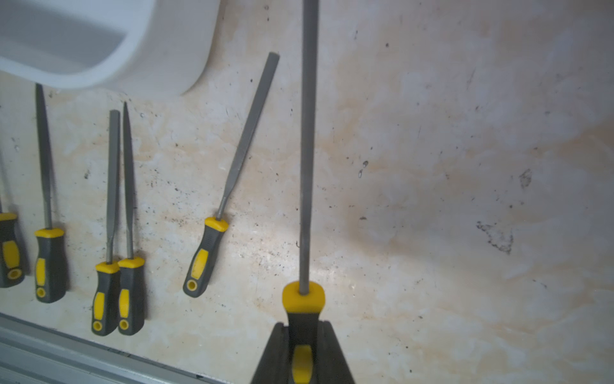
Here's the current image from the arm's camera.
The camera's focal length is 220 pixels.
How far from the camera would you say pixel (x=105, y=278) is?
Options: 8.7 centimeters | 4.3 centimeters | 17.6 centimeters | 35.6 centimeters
17.6 centimeters

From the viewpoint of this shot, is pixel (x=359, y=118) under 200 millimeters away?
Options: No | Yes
Yes

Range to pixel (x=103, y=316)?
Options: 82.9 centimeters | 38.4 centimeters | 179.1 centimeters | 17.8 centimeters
17.8 centimeters

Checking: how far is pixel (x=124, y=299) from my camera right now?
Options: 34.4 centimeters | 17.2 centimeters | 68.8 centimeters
17.2 centimeters

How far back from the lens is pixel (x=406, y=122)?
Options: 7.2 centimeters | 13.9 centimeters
13.9 centimeters

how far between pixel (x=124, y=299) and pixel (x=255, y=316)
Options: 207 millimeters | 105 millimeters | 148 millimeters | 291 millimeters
105 millimeters

